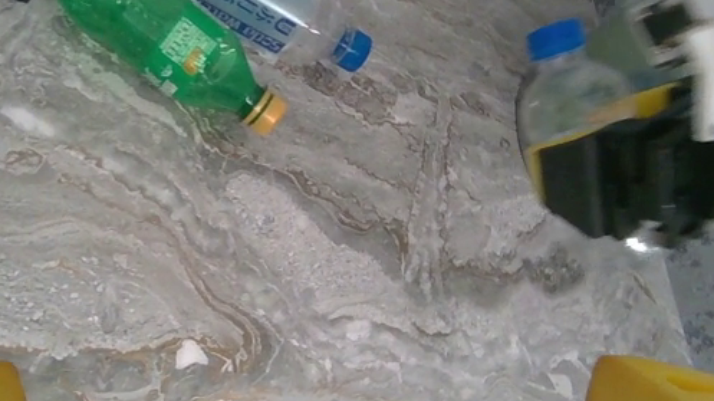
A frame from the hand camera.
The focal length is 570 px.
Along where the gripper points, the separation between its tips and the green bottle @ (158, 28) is 28 cm.
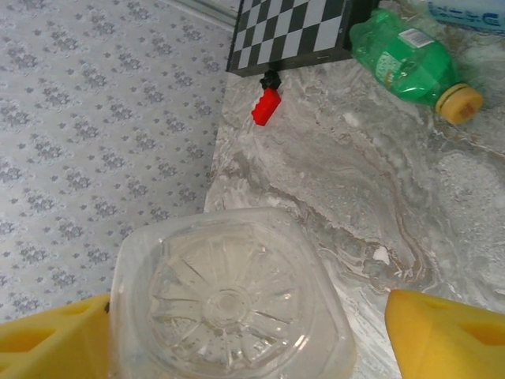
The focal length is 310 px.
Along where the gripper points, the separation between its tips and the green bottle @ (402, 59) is 24 cm.
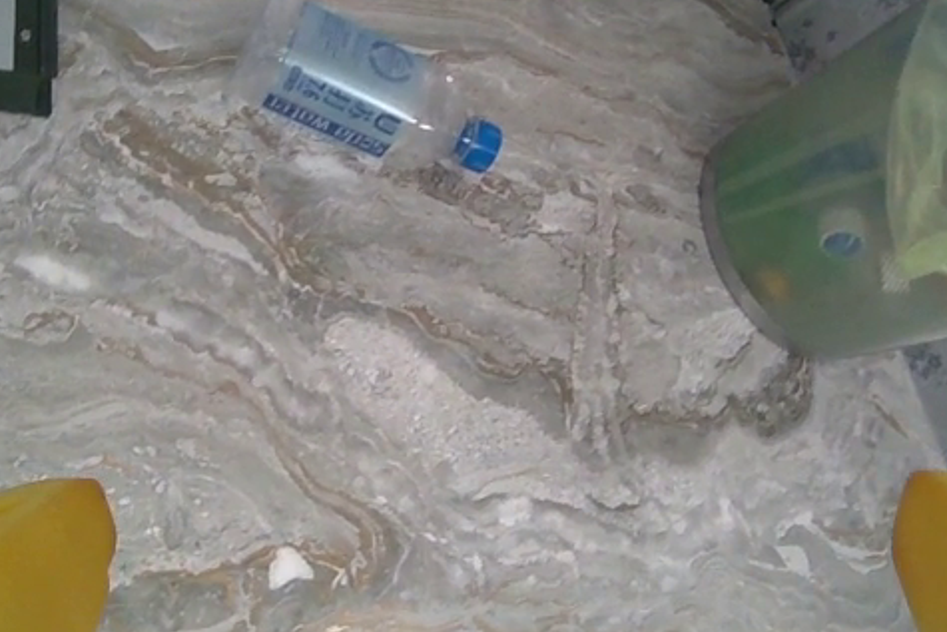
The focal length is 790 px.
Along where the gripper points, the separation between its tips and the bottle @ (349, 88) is 35 cm.
